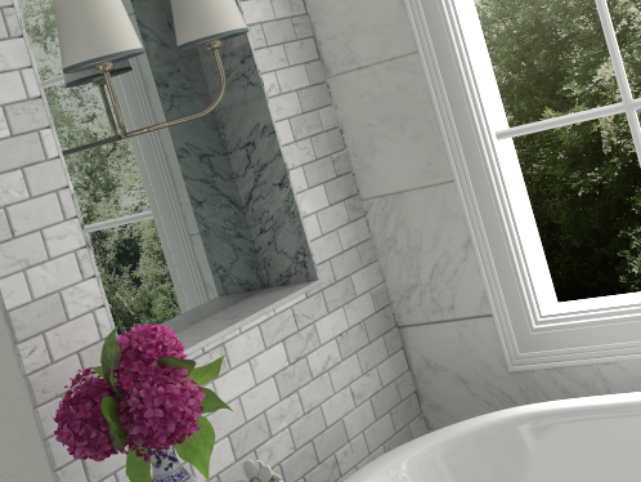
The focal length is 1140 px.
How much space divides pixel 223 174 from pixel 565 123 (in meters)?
0.94

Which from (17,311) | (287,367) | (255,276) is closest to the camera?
(17,311)

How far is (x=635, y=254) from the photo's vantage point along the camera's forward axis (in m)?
8.39

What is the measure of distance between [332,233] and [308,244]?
4.4 inches

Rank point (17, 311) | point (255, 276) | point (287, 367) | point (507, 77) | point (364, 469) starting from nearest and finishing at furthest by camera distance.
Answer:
point (17, 311), point (364, 469), point (287, 367), point (255, 276), point (507, 77)

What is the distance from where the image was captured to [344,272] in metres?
3.21

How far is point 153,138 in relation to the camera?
2987mm

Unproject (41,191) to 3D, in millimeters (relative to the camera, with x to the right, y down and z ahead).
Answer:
(-580, -108, 2476)

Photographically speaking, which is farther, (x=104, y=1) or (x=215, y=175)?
(x=215, y=175)

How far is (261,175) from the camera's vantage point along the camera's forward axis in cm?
313

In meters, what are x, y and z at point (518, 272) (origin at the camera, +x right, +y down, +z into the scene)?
(0.53, 0.09, 3.06)

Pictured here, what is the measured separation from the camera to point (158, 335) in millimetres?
2262

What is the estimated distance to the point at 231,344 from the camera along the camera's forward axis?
2.84m

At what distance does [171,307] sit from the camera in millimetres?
2963

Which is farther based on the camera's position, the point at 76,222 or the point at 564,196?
the point at 564,196

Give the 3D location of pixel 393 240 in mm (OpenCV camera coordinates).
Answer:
(208, -2, 3282)

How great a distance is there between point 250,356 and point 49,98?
0.78m

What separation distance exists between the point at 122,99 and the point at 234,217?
47cm

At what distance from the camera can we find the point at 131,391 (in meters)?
2.18

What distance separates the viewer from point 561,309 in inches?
120

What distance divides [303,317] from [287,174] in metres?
0.38

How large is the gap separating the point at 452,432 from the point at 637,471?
0.46m

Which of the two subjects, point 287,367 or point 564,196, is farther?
point 564,196
